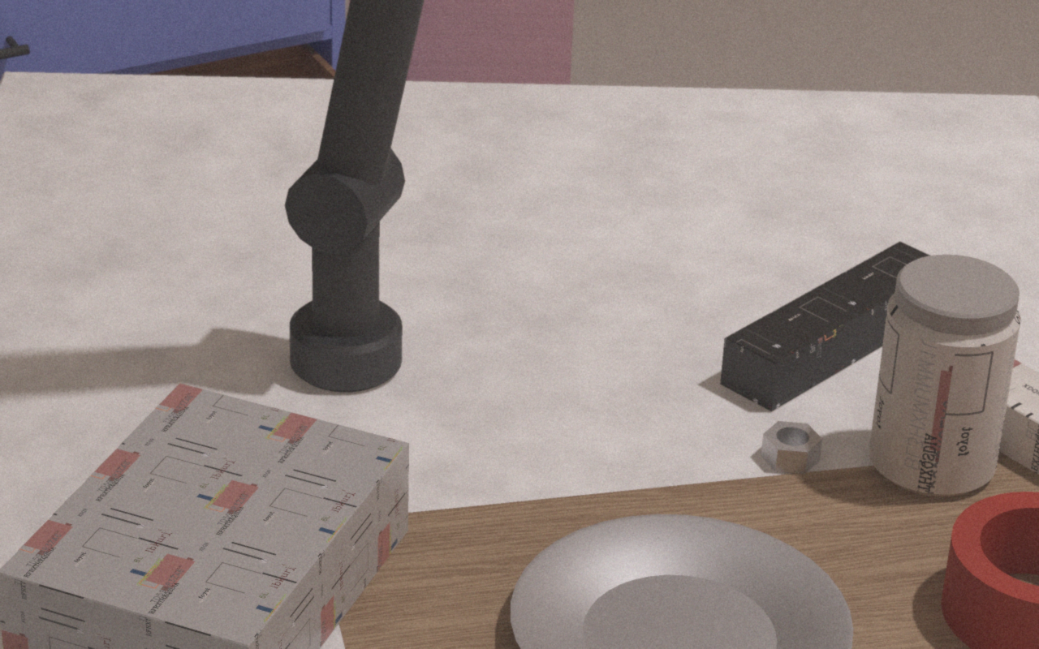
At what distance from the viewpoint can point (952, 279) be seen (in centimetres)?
149.9

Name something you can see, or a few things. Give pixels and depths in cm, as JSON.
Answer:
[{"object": "box", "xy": [814, 332], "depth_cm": 162.5}]

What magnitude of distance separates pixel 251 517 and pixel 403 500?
11.5 centimetres

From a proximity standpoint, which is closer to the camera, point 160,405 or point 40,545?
point 40,545

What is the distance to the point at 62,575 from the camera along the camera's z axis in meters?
1.335

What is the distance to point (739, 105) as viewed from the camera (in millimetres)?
1983

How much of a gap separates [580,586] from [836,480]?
20.5cm

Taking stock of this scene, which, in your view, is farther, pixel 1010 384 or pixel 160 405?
pixel 1010 384

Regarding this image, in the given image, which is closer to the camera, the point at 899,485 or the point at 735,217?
the point at 899,485

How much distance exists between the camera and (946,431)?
4.935ft

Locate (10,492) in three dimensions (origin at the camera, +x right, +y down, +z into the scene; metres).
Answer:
(-0.308, 0.101, 1.508)

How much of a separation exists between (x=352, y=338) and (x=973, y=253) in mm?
478

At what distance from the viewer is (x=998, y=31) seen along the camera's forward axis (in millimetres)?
4128

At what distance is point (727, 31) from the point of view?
409.1 centimetres

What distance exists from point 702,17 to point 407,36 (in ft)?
8.825

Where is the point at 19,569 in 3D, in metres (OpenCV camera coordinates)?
(-0.268, 0.131, 1.339)

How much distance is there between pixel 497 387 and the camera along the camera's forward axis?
1.624m

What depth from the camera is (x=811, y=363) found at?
5.322 ft
